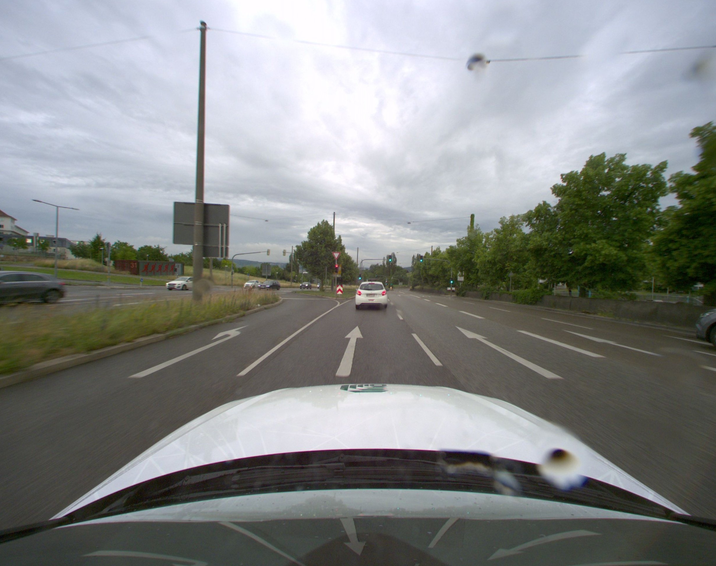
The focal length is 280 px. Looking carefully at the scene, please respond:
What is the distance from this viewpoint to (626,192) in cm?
1546

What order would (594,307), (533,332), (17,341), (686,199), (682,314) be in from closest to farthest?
(17,341)
(533,332)
(686,199)
(682,314)
(594,307)

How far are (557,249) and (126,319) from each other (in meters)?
21.4

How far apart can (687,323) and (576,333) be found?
5781 mm

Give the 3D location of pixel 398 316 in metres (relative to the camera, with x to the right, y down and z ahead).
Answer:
(1.70, 1.38, 11.99)

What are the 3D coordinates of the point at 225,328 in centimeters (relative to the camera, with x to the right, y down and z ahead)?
(-415, 141, 898)

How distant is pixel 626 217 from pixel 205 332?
21.4 meters

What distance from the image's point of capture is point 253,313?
13.0m

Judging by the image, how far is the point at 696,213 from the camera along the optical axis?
373 inches

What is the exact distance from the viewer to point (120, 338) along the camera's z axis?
650 centimetres

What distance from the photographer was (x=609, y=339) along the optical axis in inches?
309

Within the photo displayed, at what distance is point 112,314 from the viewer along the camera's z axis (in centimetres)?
865

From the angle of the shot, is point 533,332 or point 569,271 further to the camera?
point 569,271

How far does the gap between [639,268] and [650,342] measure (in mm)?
10411

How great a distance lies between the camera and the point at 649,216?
1468 centimetres

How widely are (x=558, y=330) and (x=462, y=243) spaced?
99.1 ft

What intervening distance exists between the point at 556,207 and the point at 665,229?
28.3 feet

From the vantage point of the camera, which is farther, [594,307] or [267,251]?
[267,251]

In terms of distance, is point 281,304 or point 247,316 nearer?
point 247,316

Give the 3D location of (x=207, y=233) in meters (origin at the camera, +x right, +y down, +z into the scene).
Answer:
(-6.59, -2.13, 12.37)

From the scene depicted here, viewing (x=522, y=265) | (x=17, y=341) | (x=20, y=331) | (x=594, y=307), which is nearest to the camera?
(x=17, y=341)

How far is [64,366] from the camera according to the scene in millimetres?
5012

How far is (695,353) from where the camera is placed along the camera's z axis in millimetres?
6356
